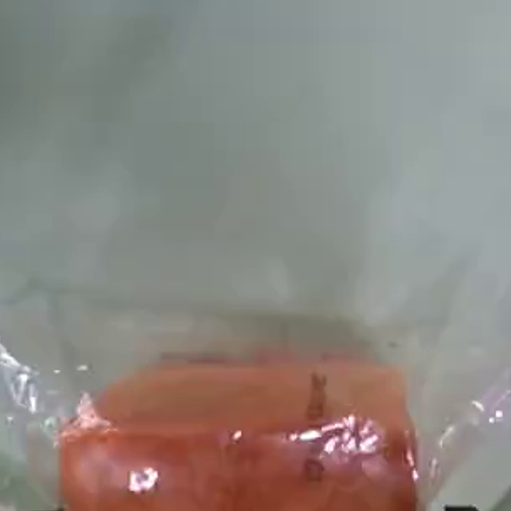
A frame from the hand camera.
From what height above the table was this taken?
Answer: It's 152mm up.
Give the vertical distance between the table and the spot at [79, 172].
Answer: Its height is 0mm.
